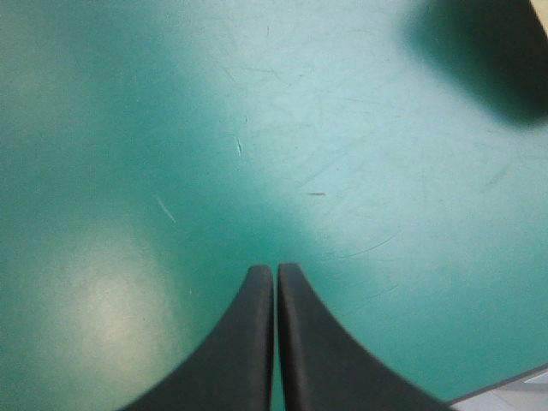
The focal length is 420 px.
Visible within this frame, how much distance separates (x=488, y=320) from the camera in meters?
0.228

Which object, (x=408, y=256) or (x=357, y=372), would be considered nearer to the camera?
(x=357, y=372)

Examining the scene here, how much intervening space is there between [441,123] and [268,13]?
0.379 ft

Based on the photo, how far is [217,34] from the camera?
9.57 inches

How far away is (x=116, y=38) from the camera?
0.244 m

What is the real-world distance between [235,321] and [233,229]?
0.491 ft

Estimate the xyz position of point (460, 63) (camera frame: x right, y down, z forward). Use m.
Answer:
(0.106, -0.067, 0.239)

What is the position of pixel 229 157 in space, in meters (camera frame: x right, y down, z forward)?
(-0.023, -0.015, 0.238)

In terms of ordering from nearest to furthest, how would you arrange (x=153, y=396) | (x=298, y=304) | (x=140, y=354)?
(x=153, y=396), (x=298, y=304), (x=140, y=354)

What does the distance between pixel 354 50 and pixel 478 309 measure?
15.7 centimetres

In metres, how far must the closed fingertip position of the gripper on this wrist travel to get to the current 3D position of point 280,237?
0.114

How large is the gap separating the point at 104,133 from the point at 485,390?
0.818 ft

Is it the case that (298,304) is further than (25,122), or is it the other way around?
(25,122)

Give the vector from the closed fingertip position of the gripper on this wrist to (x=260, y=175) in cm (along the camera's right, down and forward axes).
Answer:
(-0.7, -3.6, 11.7)

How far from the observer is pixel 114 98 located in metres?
0.242

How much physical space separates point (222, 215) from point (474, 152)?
0.144 metres

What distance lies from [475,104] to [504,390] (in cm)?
15.5

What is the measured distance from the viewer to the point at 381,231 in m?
0.233

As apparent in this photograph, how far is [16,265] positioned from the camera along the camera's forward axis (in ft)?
0.776

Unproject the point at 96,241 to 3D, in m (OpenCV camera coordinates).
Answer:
(-0.097, 0.031, 0.237)

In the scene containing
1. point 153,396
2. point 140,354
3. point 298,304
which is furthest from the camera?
point 140,354

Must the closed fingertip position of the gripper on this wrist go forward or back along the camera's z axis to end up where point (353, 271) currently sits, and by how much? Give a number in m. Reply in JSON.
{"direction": "forward", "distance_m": 0.112}

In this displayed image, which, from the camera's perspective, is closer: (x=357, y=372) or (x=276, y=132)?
(x=357, y=372)

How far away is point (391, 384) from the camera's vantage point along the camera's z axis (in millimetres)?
64

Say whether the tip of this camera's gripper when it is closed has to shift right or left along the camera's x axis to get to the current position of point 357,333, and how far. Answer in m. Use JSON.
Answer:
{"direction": "right", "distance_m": 0.045}

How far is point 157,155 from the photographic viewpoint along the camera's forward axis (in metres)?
0.239

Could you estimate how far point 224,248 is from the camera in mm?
234
